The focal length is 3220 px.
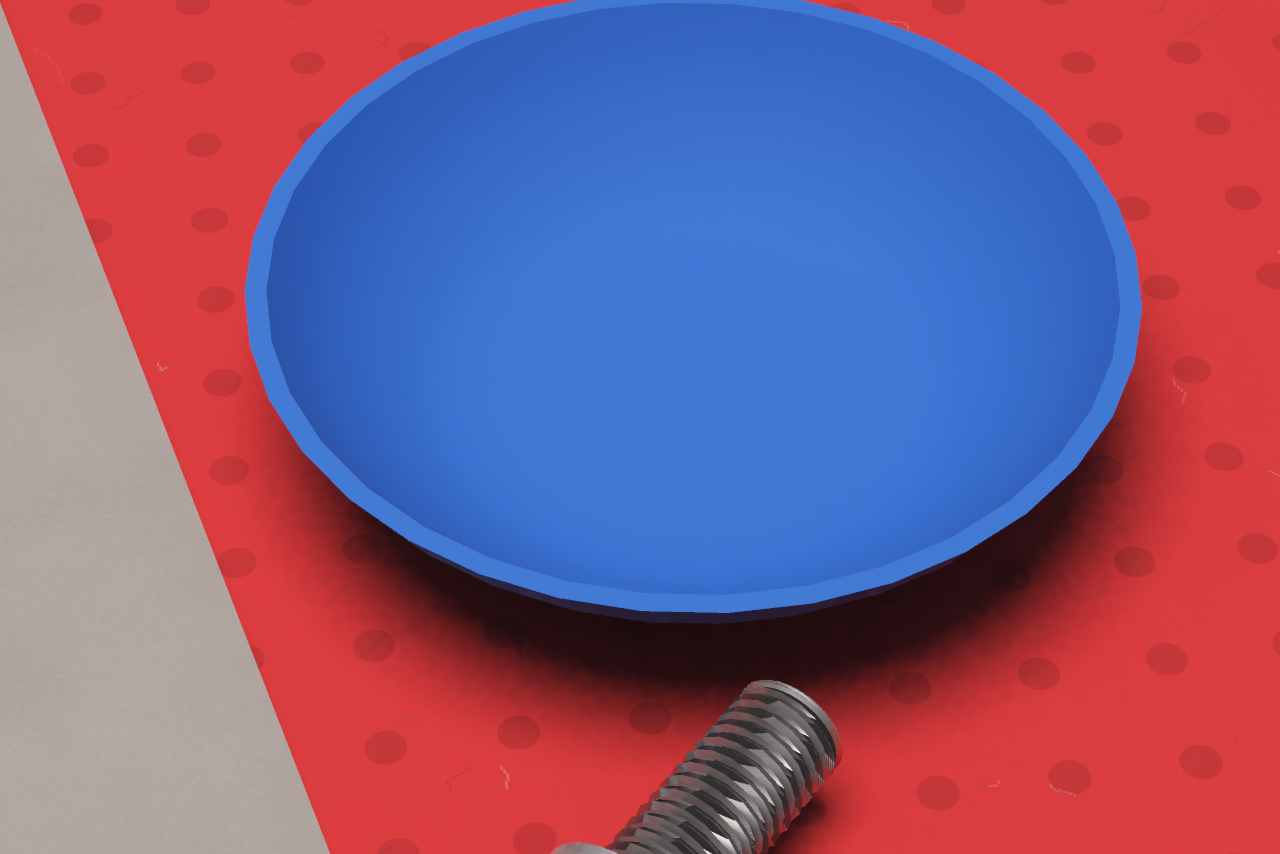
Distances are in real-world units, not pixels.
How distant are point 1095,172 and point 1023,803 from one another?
9.7cm

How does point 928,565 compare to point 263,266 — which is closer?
point 928,565

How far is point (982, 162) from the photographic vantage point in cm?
47.7

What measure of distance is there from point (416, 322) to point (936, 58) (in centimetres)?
8.7

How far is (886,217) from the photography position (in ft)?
1.587

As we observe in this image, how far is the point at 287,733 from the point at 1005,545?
4.08 inches

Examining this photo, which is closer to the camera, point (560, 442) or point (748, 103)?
point (560, 442)

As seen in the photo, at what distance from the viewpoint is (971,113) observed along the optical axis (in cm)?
47.8

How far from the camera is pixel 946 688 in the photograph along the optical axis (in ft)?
1.422

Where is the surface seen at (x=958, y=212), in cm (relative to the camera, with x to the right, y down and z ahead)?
(4.7, -3.2, 47.8)

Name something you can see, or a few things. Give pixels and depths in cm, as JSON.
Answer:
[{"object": "bowl", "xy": [693, 305], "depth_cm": 47.9}]

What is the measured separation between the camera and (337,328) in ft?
1.503

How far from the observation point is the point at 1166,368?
1.559 ft

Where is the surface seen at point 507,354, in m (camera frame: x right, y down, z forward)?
(-0.019, -0.011, 0.471)

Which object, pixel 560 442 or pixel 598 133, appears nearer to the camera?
pixel 560 442

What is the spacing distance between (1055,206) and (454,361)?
0.090 m

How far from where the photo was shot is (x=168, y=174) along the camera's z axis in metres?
0.504

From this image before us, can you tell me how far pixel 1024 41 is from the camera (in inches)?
20.75
